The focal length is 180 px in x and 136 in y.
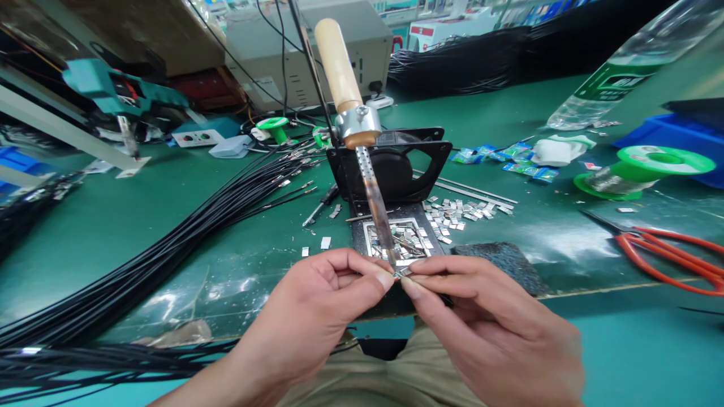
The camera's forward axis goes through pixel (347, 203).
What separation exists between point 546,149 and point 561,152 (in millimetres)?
18

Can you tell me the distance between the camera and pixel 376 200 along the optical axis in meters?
0.141

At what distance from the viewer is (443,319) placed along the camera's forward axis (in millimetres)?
123

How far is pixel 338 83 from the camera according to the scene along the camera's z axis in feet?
0.433

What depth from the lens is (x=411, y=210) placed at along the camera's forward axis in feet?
0.824

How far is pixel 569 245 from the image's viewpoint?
8.12 inches

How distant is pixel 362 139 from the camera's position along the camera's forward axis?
0.440ft

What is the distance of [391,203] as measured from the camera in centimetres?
26.3

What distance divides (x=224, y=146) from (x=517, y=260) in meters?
0.599

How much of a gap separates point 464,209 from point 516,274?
0.110 m

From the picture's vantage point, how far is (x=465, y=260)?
0.463 feet

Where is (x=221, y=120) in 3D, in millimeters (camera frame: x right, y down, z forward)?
(-347, -304, 489)

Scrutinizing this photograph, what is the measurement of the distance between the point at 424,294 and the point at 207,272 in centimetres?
27.1

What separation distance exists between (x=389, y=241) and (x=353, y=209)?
5.02 inches

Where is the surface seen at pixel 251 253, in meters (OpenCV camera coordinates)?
(-0.135, 0.093, 0.250)

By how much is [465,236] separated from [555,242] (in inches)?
3.84

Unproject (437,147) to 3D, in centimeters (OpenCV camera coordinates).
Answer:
(8.5, -7.0, 16.8)

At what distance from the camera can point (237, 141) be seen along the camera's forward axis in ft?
1.415
